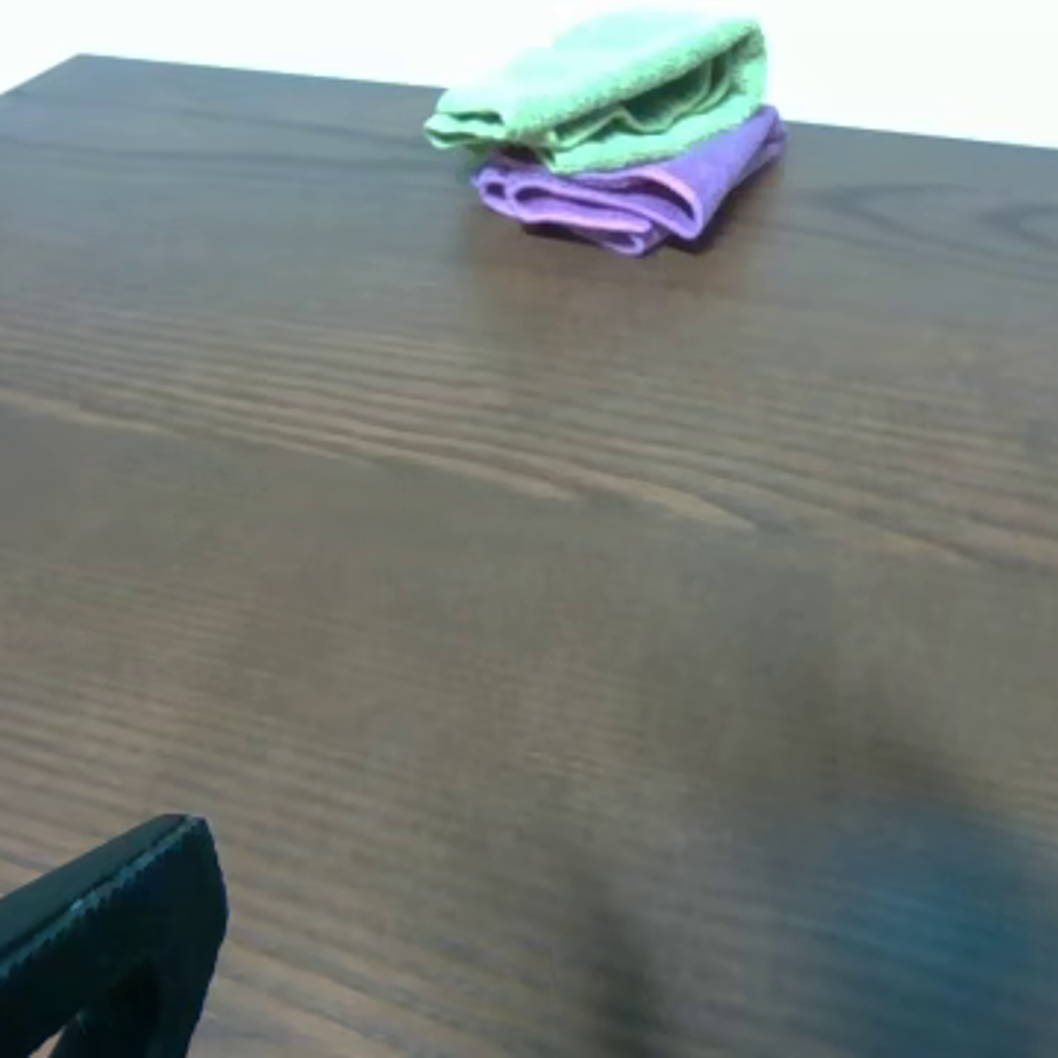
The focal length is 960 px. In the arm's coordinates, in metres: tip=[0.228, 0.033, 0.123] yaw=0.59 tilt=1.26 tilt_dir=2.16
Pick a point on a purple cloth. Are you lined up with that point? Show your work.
Purple cloth: pixel (621, 207)
Spot straight below the gripper: below the picture
Gap right in the picture ~ -0.014 m
Gap up in the picture ~ 0.371 m
Picture right, in the arm's axes = (cos(yaw), sin(yaw)) = (cos(0.59), sin(0.59)) = (0.831, 0.556)
Picture up, in the arm's axes = (-sin(yaw), cos(yaw)) = (-0.556, 0.831)
Move = gap right * picture right + gap up * picture up = -0.014 * (0.831, 0.556) + 0.371 * (-0.556, 0.831) = (-0.218, 0.301) m
Goal = tip + move = (0.228, 0.033) + (-0.218, 0.301) = (0.010, 0.334) m
Length of the move = sqrt((-0.218)**2 + 0.301**2) = 0.372 m
Lined up (within 0.02 m)? 0.372 >= 0.02, so no
